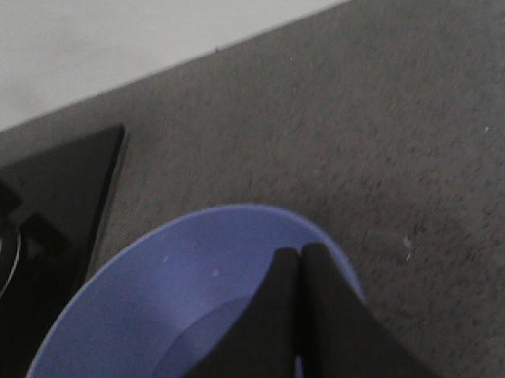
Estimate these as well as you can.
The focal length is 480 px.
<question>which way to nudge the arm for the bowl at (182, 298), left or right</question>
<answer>left</answer>
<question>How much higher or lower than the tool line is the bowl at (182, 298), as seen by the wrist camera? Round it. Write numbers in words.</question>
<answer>down by ten centimetres</answer>
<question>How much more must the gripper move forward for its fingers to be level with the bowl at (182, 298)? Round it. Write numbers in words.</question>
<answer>twelve centimetres</answer>
